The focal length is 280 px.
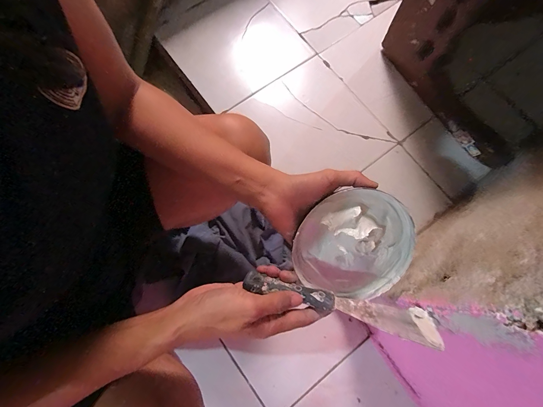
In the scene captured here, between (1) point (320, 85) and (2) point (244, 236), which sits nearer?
(2) point (244, 236)

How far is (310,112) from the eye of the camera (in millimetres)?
653

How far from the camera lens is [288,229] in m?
0.312

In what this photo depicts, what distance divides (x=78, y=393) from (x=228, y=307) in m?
0.146

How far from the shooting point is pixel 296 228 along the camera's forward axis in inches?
12.35

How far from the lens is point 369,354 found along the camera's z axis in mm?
606

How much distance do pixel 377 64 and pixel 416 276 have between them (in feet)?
1.810

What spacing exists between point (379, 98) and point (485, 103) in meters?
0.212

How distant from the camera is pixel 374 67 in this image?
2.267ft

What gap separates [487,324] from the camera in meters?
0.226

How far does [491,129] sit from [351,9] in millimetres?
464

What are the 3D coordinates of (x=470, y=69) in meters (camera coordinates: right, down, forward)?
(0.414, -0.279, 0.575)

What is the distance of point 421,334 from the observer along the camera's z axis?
27.1 centimetres

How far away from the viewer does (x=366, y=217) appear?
0.325m

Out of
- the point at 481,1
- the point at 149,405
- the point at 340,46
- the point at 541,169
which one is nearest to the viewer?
the point at 149,405

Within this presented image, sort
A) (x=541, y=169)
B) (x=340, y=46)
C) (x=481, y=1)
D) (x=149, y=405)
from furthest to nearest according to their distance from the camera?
1. (x=340, y=46)
2. (x=541, y=169)
3. (x=481, y=1)
4. (x=149, y=405)

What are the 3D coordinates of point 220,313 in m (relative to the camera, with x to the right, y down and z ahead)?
(-0.045, 0.098, 0.246)

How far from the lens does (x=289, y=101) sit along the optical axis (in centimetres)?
65.7

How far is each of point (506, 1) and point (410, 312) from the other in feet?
1.729

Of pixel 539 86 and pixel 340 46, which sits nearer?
pixel 539 86

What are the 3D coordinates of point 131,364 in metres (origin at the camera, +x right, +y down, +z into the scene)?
(-0.122, 0.141, 0.242)

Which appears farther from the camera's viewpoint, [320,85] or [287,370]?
[320,85]

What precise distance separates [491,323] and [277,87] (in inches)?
23.63
